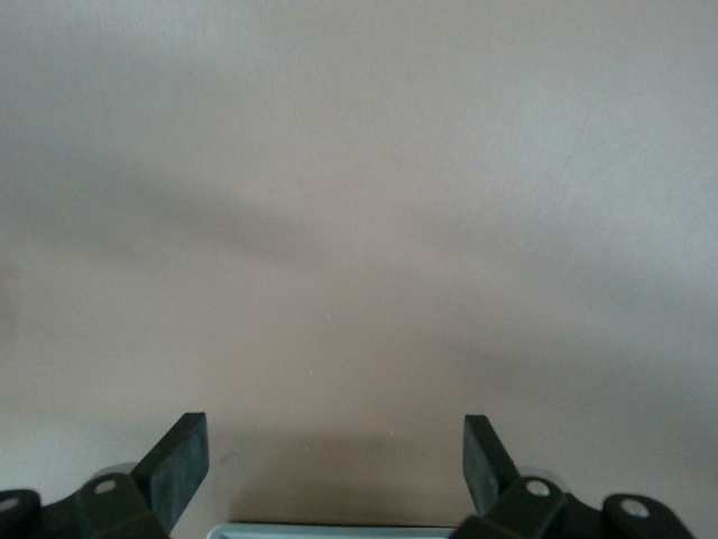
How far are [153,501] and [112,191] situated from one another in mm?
277

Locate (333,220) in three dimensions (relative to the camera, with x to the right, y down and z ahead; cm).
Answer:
(-2.2, -4.1, 33.1)

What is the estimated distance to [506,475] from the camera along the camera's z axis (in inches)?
4.55

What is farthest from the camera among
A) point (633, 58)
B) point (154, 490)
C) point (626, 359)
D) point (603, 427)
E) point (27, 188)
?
point (603, 427)

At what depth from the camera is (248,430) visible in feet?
1.30

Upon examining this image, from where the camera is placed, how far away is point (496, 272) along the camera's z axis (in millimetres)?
345

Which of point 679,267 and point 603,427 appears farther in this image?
point 603,427

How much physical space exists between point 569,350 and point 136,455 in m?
0.41

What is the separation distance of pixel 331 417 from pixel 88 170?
0.918 feet

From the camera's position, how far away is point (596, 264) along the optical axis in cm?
34.2

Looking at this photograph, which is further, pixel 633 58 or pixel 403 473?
pixel 403 473

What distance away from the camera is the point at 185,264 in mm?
343

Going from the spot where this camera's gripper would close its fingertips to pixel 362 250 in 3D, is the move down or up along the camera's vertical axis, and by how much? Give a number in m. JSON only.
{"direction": "up", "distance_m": 0.080}

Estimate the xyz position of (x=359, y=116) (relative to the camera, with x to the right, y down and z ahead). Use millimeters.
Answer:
(-2, -111, 306)

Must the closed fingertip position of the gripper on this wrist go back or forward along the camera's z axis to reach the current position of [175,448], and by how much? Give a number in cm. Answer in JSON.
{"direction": "back", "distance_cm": 4.0}

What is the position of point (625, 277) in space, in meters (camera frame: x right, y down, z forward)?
(0.210, 0.003, 0.346)

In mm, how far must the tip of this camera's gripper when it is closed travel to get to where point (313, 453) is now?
265

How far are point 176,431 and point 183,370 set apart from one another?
26.3 centimetres

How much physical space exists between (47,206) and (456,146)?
1.018 ft

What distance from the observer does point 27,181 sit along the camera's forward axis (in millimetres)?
322

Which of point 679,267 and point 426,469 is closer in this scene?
point 679,267

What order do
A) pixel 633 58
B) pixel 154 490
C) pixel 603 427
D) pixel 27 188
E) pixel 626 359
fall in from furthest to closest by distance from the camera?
pixel 603 427 > pixel 626 359 > pixel 27 188 > pixel 633 58 > pixel 154 490

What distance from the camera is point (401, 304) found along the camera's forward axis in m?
0.35

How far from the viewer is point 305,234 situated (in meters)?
0.34

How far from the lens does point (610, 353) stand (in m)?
0.37

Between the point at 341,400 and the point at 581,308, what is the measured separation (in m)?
0.22

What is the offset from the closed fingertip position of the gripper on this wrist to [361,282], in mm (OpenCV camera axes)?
(10, -56, 184)
